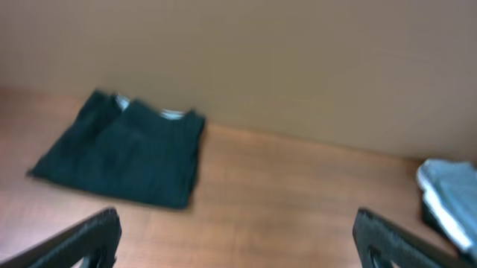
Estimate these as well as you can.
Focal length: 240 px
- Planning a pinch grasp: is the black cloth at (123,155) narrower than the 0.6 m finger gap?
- Yes
